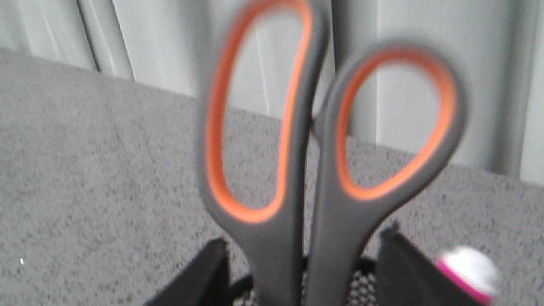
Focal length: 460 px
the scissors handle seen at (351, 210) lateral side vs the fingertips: Right
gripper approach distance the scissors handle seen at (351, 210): 23 mm
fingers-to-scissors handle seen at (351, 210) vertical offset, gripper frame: 4 mm up
